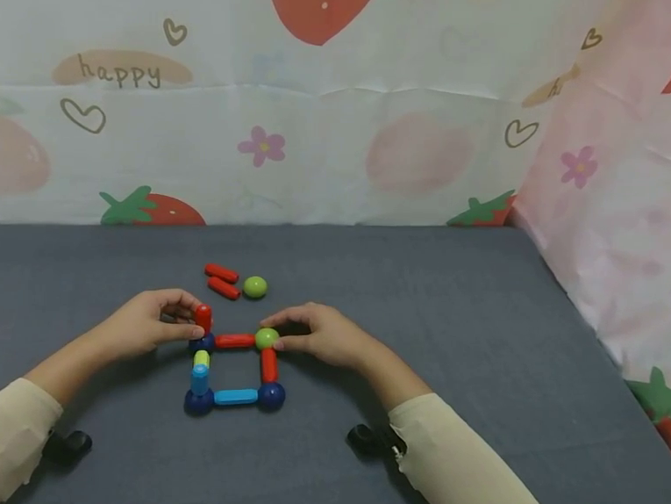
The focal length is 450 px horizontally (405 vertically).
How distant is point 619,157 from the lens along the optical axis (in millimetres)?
692

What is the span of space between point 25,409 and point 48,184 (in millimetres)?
406

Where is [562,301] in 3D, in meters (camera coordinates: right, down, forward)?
(0.365, 0.090, 0.768)

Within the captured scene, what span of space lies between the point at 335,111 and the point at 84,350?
0.46 meters

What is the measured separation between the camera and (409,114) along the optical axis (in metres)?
0.65

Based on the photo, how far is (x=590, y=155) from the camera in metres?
0.75

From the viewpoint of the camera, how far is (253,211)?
0.77 meters

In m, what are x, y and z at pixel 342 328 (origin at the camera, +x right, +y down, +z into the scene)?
(0.007, 0.103, 0.546)

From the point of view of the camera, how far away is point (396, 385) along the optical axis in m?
0.50

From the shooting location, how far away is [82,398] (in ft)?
1.64

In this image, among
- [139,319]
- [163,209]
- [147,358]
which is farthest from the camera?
[163,209]

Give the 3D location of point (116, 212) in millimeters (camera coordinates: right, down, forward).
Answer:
(-354, -71, 701)

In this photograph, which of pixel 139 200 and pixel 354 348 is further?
pixel 139 200

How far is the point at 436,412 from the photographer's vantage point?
474 mm

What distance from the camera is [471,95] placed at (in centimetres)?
63.5

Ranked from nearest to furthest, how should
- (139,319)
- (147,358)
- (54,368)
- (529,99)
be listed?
(54,368), (139,319), (147,358), (529,99)

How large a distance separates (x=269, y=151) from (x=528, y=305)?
49.0 cm

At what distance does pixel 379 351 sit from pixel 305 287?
0.21 metres

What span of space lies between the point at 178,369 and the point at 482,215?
0.60m

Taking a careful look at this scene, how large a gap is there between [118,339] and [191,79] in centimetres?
36.0

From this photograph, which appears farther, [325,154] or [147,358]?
[325,154]

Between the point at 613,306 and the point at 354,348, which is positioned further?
the point at 613,306

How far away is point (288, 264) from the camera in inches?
28.92
